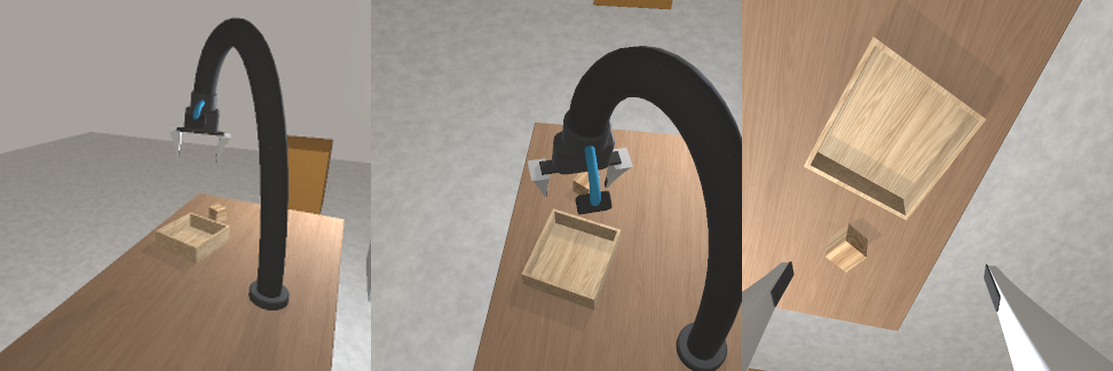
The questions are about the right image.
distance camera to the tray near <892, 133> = 37.3 centimetres.
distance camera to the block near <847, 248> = 39.7 centimetres.
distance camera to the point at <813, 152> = 32.1 centimetres.
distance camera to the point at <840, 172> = 36.1 centimetres.
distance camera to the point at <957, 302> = 173.7 centimetres.
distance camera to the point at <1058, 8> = 34.3 centimetres.
